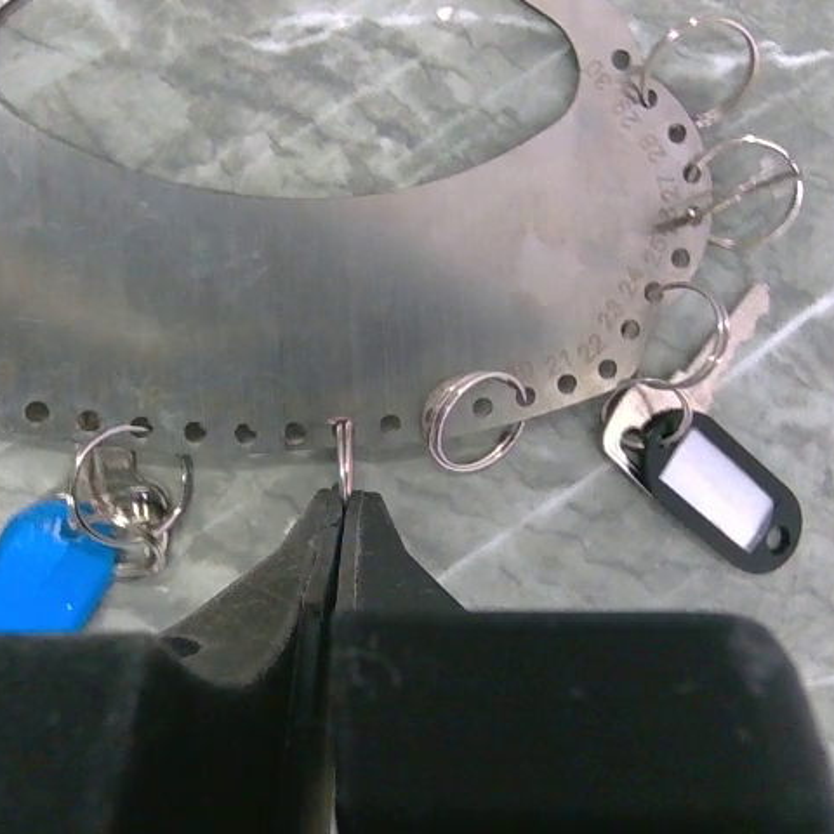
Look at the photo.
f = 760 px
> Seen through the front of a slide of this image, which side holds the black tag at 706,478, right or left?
right
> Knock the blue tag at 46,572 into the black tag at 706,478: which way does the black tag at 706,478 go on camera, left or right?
right
